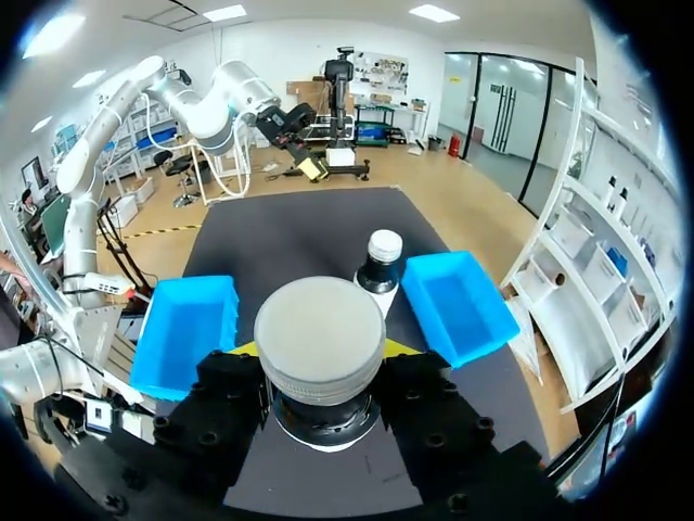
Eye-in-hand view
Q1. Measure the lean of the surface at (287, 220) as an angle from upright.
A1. 90 deg.

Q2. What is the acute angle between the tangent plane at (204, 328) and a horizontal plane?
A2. 2 deg.

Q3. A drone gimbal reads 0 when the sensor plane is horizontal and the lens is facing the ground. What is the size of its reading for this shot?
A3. 46 deg.

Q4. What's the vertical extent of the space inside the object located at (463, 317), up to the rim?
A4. 68 mm.

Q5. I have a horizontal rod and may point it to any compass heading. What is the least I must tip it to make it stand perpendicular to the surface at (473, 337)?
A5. 88 deg.

